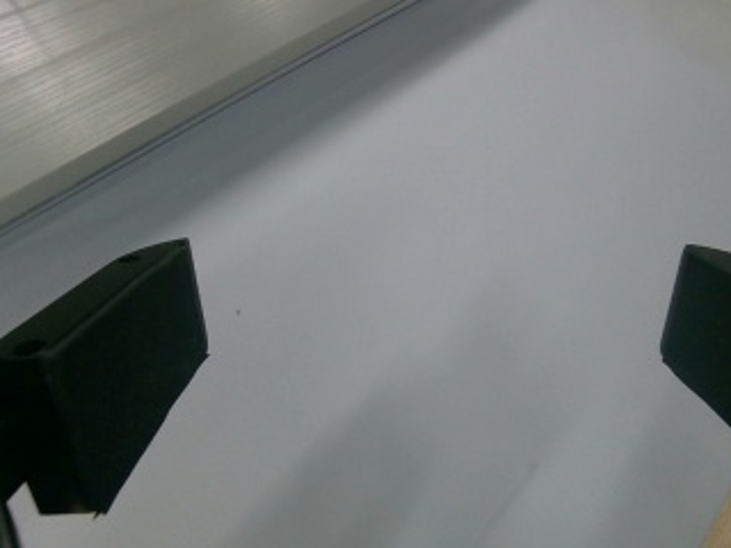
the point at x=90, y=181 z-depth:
20.6 cm
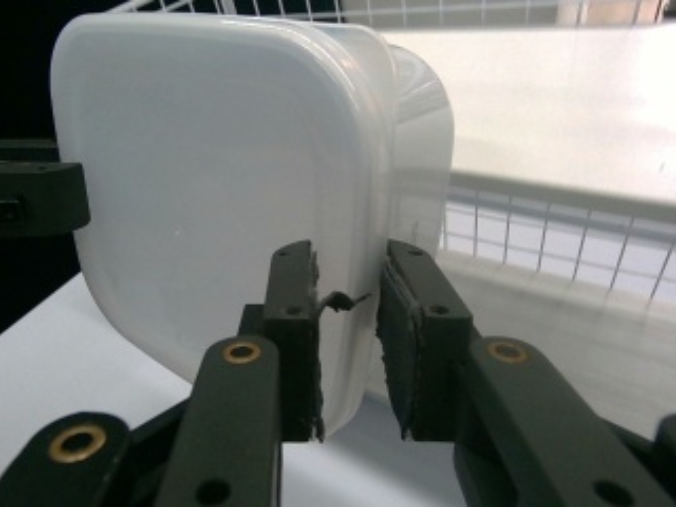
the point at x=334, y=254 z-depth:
10.4 cm
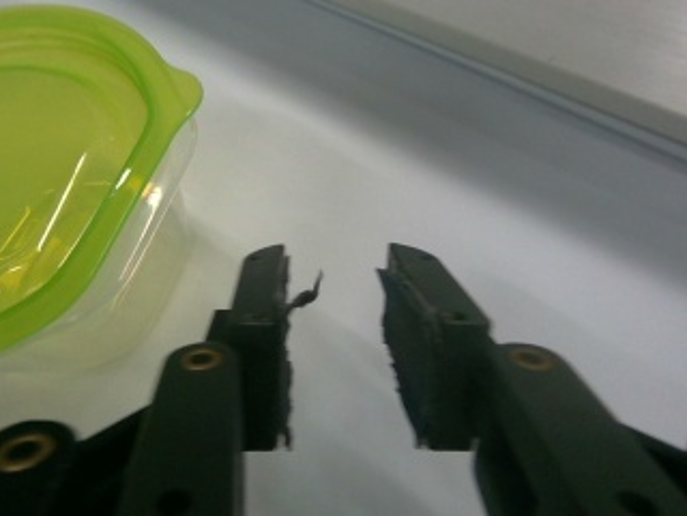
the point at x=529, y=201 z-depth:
16.1 cm
